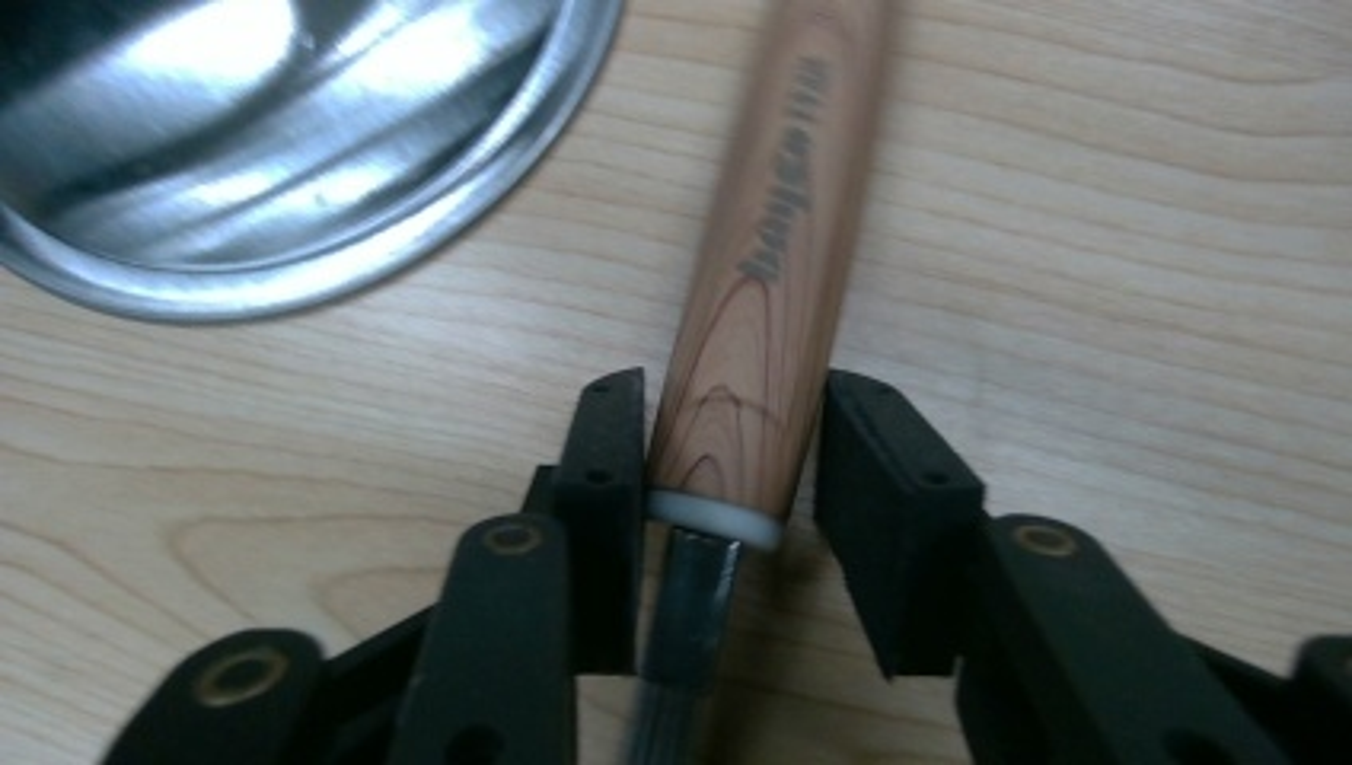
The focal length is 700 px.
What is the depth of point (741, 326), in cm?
8.4
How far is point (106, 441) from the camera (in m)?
0.119
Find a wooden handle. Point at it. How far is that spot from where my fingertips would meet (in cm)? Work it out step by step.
Where the fingertips would meet: pixel (729, 422), depth ≈ 11.2 cm
Wooden handle: pixel (763, 307), depth ≈ 8.4 cm
Ahead = object depth − fingertip depth = 8.4 − 11.2 = -2.8 cm
Right of the fingertips ≈ 0.2 cm
Down from the fingertips ≈ -1.6 cm
Straight-line distance = √(ahead² + right² + down²) = √((-2.8)² + 0.2² + (-1.6)²) = 3.2 cm
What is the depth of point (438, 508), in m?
0.113
